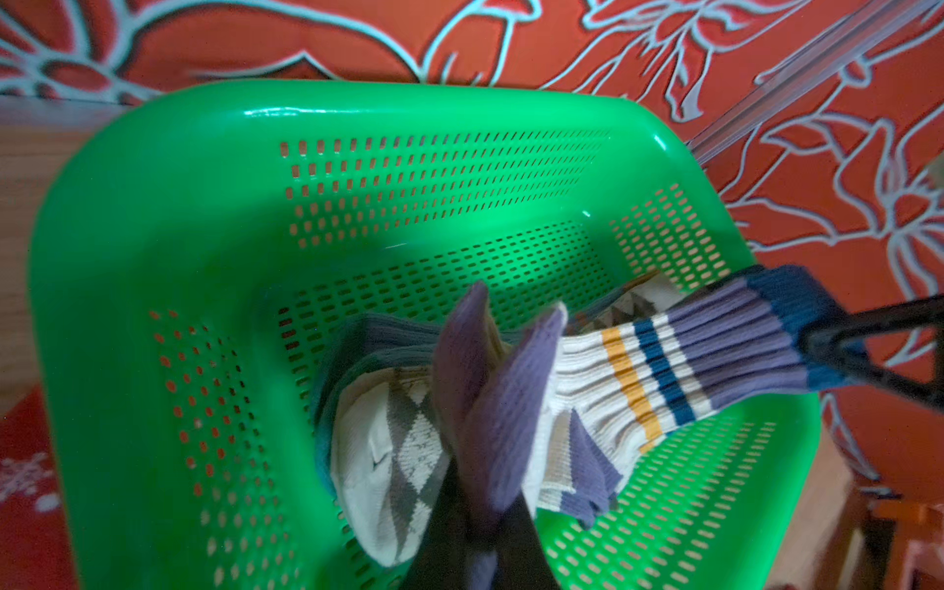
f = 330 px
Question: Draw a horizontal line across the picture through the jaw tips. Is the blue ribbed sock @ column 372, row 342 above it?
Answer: yes

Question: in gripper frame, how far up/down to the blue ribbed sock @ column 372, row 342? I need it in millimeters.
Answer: down 24 millimeters

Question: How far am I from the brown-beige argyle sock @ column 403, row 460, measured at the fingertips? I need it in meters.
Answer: 0.075 meters

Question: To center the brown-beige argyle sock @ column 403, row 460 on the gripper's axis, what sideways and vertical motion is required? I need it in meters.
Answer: left 0.035 meters and down 0.051 meters

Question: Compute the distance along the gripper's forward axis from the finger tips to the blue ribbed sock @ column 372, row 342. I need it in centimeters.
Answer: 9.2 centimeters

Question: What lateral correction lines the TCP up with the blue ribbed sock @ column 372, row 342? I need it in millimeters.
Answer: left 60 millimeters

